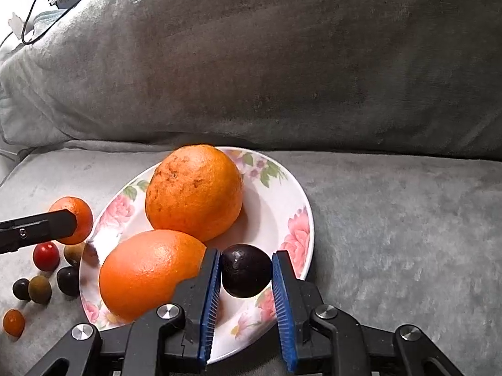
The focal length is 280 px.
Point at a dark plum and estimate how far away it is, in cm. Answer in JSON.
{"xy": [245, 270], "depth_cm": 11.0}
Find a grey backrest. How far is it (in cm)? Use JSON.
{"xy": [287, 49], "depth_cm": 19.6}
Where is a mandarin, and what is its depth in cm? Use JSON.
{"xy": [83, 221], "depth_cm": 17.7}
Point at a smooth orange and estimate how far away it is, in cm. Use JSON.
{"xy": [150, 270], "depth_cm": 13.4}
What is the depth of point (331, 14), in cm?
16.4
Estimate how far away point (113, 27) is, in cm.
21.2
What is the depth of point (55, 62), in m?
0.263
